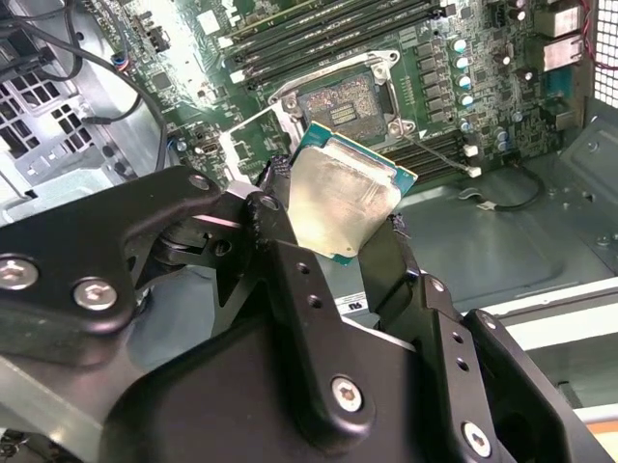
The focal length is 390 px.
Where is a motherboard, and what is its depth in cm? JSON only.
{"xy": [466, 77], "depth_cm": 27.6}
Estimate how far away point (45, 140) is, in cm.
27.5
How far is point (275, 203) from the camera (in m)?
0.114
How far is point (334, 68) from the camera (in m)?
0.281
